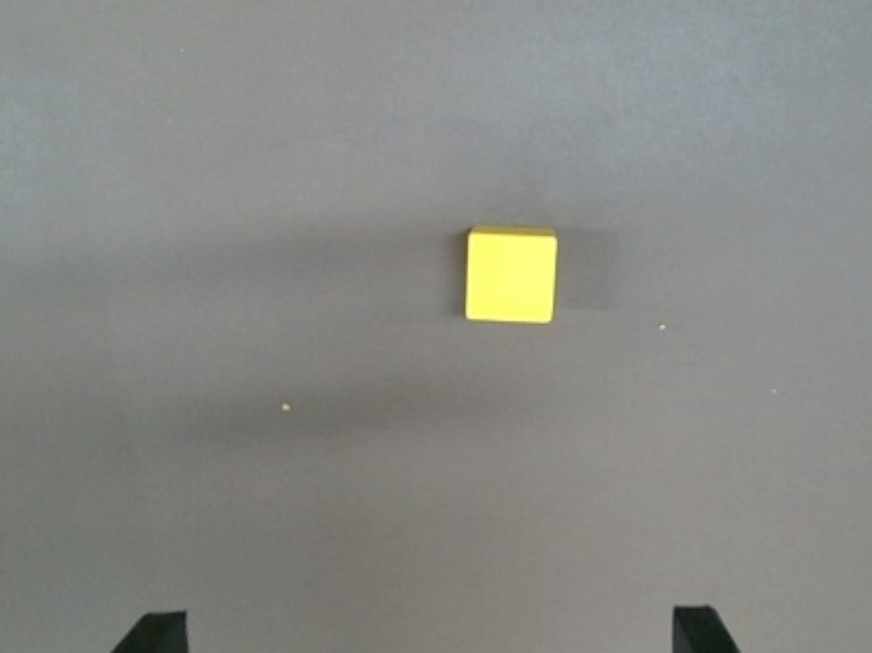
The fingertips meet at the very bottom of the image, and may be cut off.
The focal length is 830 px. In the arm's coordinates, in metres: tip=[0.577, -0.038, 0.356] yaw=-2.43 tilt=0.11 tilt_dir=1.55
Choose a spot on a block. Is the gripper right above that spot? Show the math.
Block: pixel (511, 277)
Going straight down, the gripper lands at: (502, 320)
Offset right in the picture ≈ 0.005 m
Offset up in the picture ≈ 0.024 m
Picture right, in the arm's axes = (cos(yaw), sin(yaw)) = (cos(-2.43), sin(-2.43)) = (-0.757, -0.653)
Picture up, in the arm's axes = (-sin(yaw), cos(yaw)) = (0.653, -0.757)
Move = offset right × picture right + offset up × picture up = 0.005 × (-0.757, -0.653) + 0.024 × (0.653, -0.757) = (0.012, -0.021) m
New position = tip + move = (0.577, -0.038) + (0.012, -0.021) = (0.589, -0.059) m
Distance to move = √(0.012² + (-0.021)²) = 0.024 m
Lined up (within 0.02 m)? 0.024 ≥ 0.02, so no
